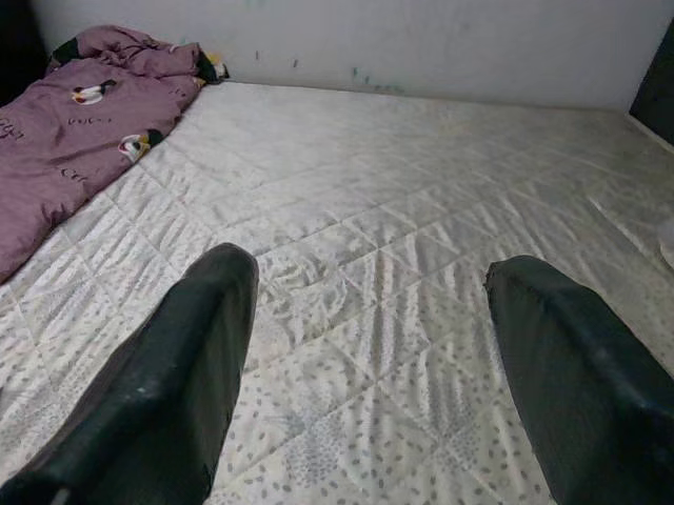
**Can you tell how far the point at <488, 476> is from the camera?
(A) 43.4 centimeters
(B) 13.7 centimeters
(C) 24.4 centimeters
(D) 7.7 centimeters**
A

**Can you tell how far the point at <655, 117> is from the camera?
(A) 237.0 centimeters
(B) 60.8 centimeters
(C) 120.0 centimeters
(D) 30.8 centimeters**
C

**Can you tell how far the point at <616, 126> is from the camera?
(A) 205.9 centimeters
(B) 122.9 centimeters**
B

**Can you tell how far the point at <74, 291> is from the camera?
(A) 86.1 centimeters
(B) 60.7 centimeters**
B

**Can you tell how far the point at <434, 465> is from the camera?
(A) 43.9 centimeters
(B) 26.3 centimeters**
A

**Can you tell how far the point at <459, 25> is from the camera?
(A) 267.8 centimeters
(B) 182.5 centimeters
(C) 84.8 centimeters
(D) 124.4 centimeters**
D

